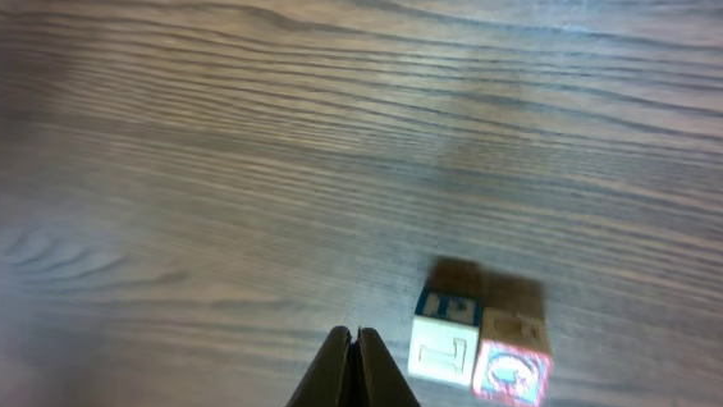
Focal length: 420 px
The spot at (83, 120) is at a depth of 25.6 centimetres.
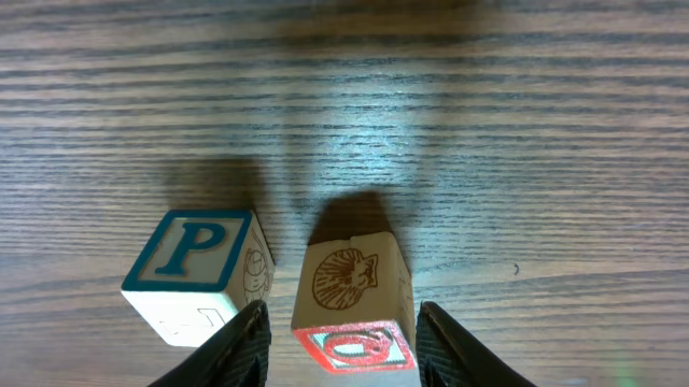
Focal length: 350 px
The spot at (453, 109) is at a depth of 8.1 centimetres.
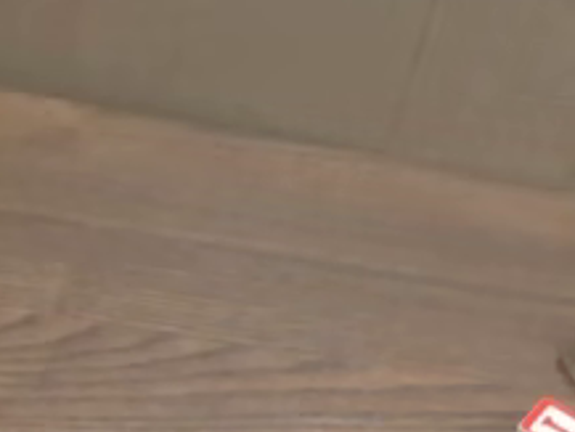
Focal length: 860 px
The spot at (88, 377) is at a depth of 35.8 centimetres.
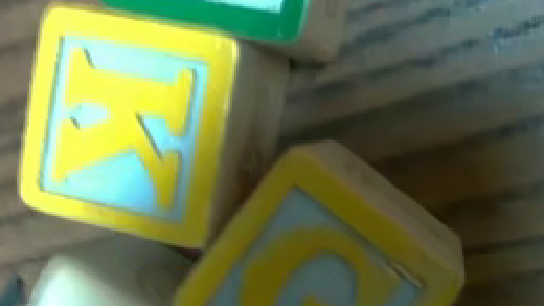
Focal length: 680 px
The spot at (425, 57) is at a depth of 11.7 centimetres.
